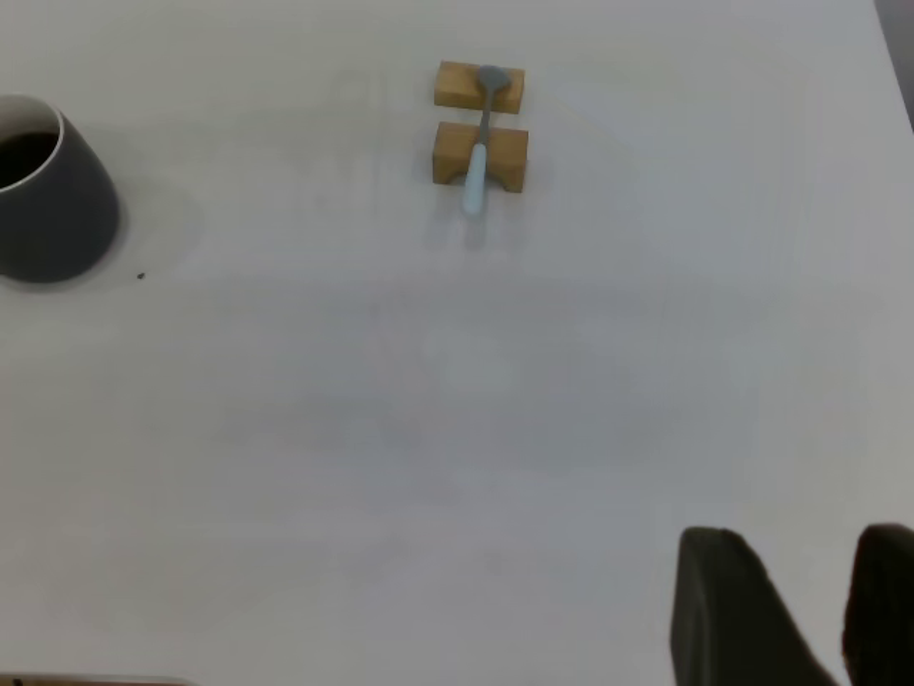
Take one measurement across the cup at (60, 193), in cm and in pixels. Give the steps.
Actual size: about 10.5 cm
Endpoints: (60, 112), (60, 280)
Size in pixels = 280 - 112 = 168 px
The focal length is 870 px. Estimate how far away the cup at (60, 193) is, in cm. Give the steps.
Depth = focal length * actual size / size in pixels = 870 * 10.5 / 168 = 54.4 cm
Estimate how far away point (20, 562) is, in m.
0.465
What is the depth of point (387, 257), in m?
0.563
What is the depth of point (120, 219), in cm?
57.4
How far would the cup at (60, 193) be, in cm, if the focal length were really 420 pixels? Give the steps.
Depth = focal length * actual size / size in pixels = 420 * 10.5 / 168 = 26.2 cm
